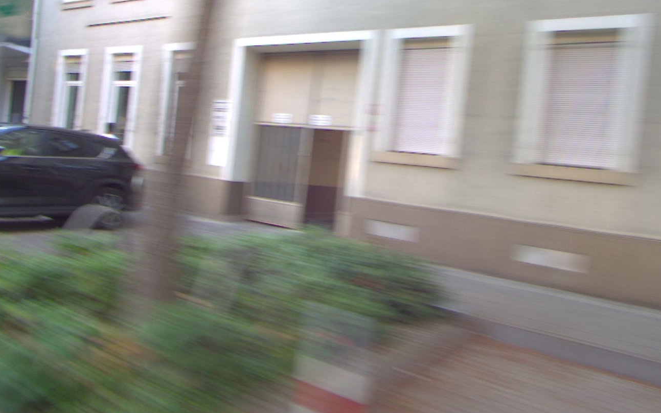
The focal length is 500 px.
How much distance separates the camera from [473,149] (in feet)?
26.0

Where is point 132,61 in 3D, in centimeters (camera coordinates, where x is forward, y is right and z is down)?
(1324, -516, -365)

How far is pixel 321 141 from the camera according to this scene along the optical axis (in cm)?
1358

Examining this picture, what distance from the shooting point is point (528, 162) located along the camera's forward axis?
7.47 meters

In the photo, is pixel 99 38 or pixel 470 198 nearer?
pixel 470 198

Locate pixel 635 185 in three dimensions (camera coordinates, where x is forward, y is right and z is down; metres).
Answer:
(6.67, 4.13, -0.27)

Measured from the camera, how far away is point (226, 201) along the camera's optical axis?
11.0 meters

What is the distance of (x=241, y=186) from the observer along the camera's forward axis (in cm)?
1133

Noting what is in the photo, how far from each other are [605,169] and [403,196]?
3.13 meters

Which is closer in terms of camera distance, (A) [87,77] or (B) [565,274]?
(B) [565,274]

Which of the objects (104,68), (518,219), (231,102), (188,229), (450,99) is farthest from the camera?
(104,68)

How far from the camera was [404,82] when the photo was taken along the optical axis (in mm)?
8782

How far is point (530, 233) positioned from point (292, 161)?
5231 millimetres

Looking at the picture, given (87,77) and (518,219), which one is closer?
(518,219)

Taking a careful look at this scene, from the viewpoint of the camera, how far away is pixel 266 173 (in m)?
11.2

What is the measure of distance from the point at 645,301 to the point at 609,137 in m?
2.21

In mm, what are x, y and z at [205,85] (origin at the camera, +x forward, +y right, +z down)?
(3064, -756, -711)

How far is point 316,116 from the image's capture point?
412 inches

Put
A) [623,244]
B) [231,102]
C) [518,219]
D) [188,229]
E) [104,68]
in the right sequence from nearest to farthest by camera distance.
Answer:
[188,229], [623,244], [518,219], [231,102], [104,68]

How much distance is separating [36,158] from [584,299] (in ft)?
27.2

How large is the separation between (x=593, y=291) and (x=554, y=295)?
23.7 inches

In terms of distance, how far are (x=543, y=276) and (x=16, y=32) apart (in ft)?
22.4

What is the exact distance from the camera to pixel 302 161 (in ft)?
42.7
